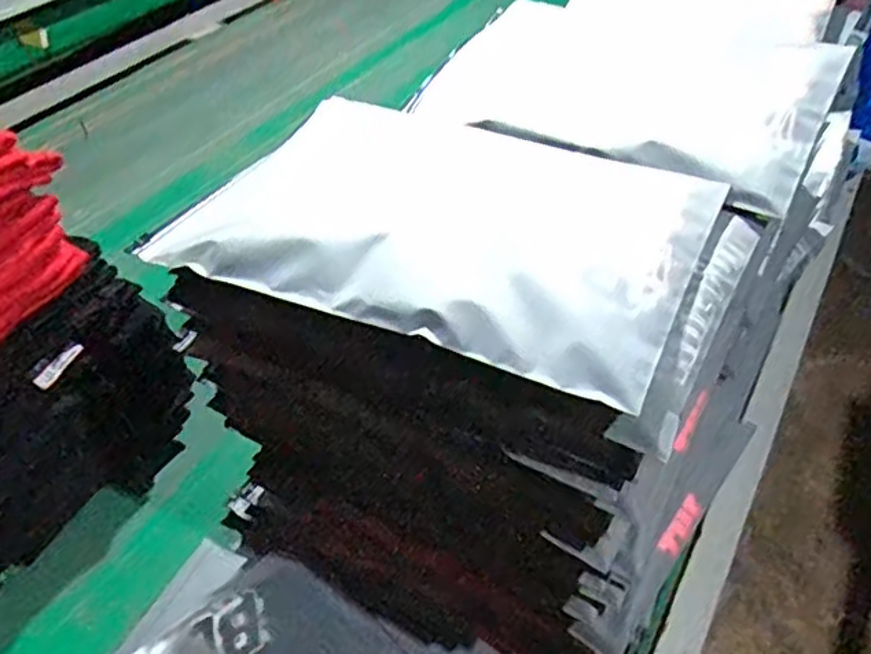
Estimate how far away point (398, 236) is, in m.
0.528
